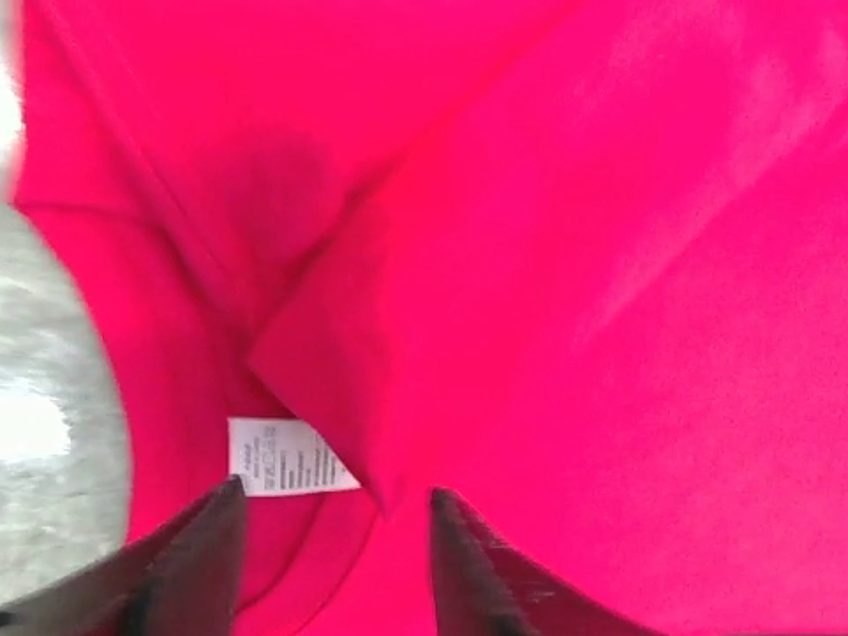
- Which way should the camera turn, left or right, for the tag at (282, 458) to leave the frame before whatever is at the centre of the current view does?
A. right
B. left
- A. right
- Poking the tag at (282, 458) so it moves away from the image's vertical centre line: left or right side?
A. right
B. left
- A. right
